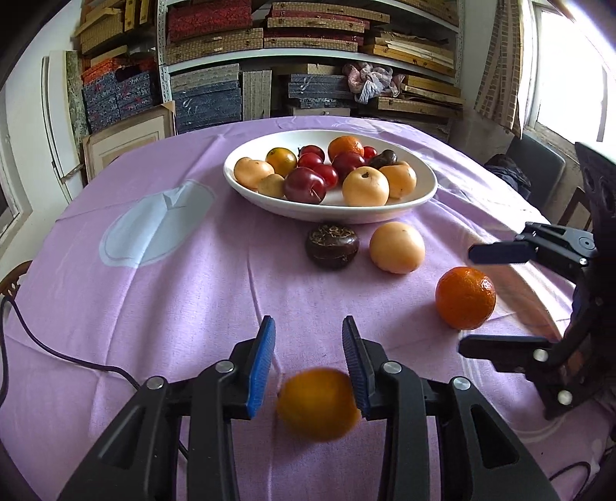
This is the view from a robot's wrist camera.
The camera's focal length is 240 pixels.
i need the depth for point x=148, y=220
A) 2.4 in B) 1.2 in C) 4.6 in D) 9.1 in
D
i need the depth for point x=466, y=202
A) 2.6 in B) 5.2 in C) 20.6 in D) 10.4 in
D
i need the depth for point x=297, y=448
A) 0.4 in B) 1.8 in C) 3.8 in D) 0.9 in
C
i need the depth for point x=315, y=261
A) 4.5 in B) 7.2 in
B
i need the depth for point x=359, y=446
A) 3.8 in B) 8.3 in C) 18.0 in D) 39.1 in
A
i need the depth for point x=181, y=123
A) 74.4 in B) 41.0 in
B
